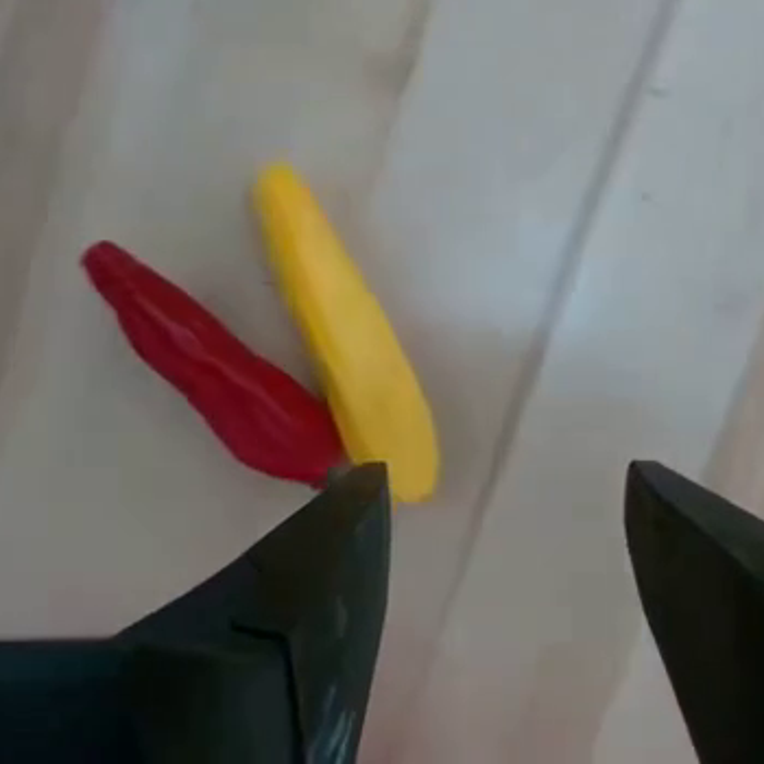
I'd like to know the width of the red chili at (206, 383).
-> 14 millimetres
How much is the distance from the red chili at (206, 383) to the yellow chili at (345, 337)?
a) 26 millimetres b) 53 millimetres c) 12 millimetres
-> a
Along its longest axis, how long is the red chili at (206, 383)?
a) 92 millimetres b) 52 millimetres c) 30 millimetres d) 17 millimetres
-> b
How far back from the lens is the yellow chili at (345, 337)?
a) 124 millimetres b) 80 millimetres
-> a
